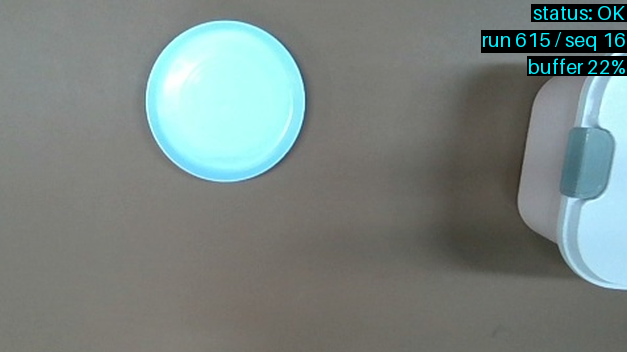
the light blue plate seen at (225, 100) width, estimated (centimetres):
18.7
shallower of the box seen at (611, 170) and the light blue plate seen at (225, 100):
box
